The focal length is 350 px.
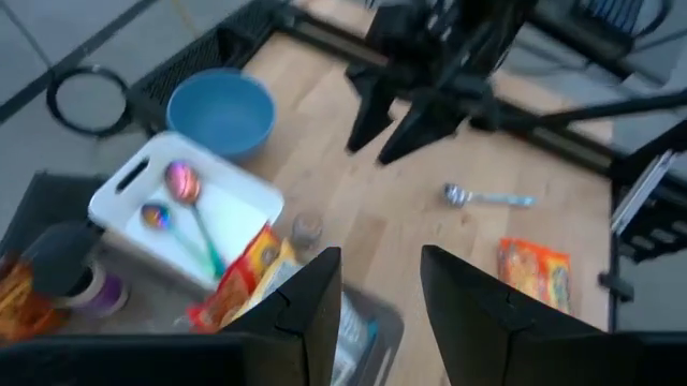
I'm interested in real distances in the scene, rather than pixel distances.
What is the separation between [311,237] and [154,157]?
0.790 ft

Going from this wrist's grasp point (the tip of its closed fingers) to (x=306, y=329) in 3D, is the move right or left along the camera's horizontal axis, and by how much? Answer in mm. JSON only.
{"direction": "left", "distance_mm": 17}

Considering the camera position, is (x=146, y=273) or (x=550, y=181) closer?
(x=146, y=273)

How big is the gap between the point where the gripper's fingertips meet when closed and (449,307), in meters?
0.031

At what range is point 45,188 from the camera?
822mm

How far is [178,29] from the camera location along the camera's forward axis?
1.759 m

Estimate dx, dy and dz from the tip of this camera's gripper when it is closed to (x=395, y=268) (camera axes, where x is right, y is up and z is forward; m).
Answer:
(0.062, -0.087, 0.401)

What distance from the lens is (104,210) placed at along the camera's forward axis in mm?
416

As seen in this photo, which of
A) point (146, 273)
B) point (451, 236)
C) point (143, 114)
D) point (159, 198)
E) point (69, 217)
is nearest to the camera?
point (146, 273)

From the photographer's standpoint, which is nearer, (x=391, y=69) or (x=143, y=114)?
(x=391, y=69)

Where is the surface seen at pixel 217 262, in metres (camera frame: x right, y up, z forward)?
(-0.168, -0.086, 0.454)

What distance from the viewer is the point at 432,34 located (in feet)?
0.997

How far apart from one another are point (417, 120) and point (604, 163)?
21.95 inches

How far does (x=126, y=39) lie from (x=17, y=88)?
0.493m

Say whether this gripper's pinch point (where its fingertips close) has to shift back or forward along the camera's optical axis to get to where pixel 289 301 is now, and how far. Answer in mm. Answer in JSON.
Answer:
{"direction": "back", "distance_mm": 40}

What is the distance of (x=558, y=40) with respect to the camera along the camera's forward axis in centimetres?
78.8

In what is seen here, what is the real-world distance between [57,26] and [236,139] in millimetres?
1771

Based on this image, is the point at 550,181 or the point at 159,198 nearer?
the point at 159,198

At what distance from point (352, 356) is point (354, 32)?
0.600m

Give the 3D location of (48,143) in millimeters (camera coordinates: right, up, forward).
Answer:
(-1189, 214, 1376)

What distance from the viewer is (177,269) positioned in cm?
40.5

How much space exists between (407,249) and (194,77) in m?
0.408

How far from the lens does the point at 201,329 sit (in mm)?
331

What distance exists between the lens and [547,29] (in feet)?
2.570

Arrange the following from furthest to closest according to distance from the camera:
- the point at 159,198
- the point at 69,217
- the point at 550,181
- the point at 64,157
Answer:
the point at 64,157
the point at 69,217
the point at 550,181
the point at 159,198

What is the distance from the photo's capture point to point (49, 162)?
1.341 m

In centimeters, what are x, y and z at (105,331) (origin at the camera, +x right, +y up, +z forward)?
(-28.6, -16.1, 40.9)
